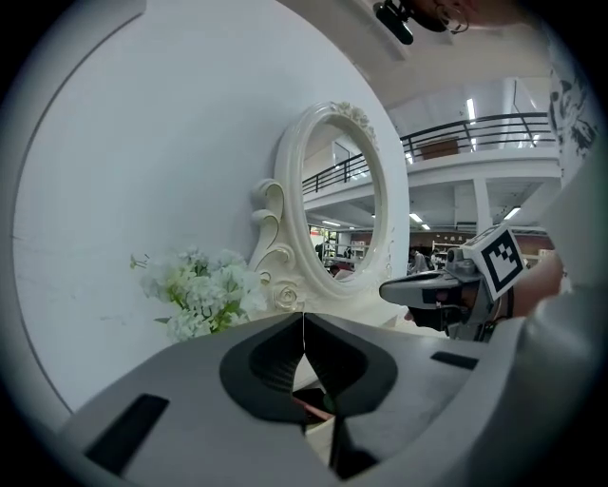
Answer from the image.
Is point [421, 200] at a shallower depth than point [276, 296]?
no
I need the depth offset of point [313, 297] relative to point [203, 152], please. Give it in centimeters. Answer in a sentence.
Point [313, 297] is farther by 12.6 cm.
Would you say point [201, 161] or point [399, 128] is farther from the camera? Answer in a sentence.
The more distant is point [399, 128].
